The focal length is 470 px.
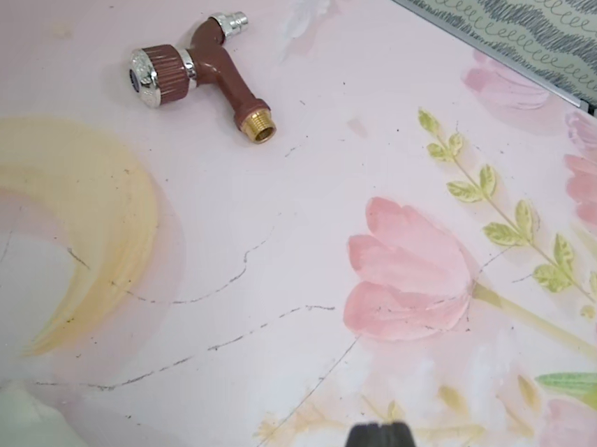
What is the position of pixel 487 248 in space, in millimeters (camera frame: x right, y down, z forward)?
(152, 19, 358)

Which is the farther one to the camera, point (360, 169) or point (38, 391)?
point (360, 169)

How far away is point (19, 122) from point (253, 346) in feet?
0.686

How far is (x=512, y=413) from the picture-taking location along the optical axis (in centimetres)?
30.9

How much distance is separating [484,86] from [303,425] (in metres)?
0.331

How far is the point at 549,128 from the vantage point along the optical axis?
1.395ft

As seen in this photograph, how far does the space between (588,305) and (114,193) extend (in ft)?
1.183

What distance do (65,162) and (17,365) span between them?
0.119 metres

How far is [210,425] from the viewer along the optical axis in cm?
28.6

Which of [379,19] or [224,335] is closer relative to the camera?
[224,335]

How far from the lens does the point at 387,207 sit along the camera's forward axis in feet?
1.185

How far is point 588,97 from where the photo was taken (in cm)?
51.6

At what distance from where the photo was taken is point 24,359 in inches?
11.36

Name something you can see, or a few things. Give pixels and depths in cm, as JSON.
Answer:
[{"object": "brown tap", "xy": [193, 74], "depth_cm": 35.1}]

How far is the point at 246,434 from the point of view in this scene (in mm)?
286

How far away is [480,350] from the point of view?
0.325 metres

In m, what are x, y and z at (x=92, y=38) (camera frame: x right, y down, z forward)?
(-0.153, -0.134, 0.382)

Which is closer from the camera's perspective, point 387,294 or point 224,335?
point 224,335
